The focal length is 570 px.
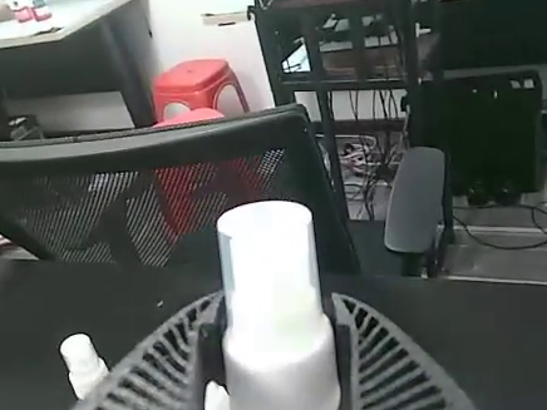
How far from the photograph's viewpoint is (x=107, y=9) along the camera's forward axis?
2087 millimetres

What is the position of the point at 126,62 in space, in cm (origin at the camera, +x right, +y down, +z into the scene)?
(-57.2, -55.7, 226.2)

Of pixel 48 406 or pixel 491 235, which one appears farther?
pixel 491 235

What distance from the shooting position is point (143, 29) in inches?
91.29

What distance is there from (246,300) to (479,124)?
1728 mm

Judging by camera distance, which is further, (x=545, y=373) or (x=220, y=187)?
(x=220, y=187)

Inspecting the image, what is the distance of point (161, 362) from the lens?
4.12 inches

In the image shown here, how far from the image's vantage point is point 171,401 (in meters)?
0.095

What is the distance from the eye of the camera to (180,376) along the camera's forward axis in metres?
0.101

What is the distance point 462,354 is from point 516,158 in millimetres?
1432

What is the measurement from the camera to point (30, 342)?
0.596m

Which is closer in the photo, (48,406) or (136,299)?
(48,406)

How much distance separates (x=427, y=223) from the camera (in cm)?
72.4

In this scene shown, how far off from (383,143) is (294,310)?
1935mm

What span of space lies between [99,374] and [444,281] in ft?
0.981

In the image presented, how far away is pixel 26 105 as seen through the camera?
254.9 cm

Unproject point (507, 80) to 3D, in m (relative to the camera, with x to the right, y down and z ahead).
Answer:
(0.691, -0.367, 1.647)
